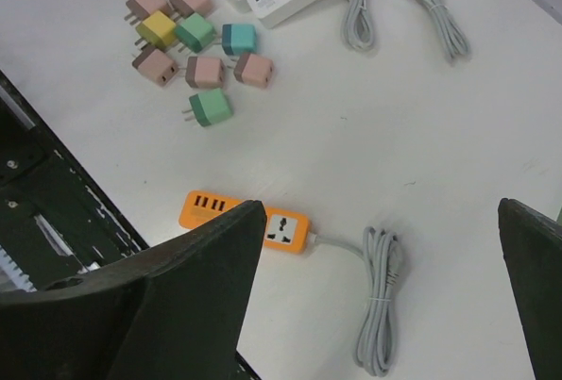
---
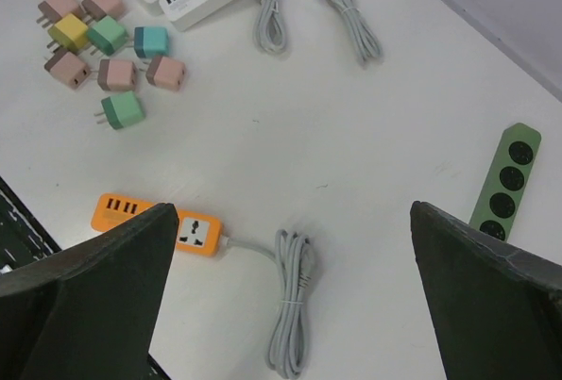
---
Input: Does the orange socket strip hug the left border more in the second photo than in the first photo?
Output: yes
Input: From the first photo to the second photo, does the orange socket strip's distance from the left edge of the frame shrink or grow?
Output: shrink
